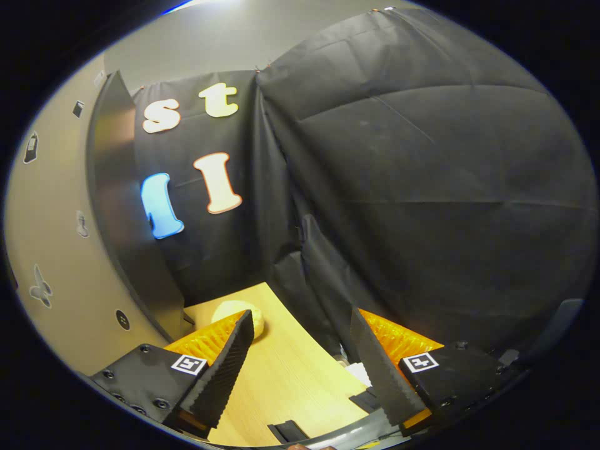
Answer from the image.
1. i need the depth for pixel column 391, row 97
I'd say 40.8 cm.
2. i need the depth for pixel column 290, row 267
I'd say 101.0 cm.
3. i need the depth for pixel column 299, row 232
I'd say 99.4 cm.
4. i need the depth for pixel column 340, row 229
I'd say 73.2 cm.
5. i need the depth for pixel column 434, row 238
I'd say 44.6 cm.
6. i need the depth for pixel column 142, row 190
I'd say 63.8 cm.
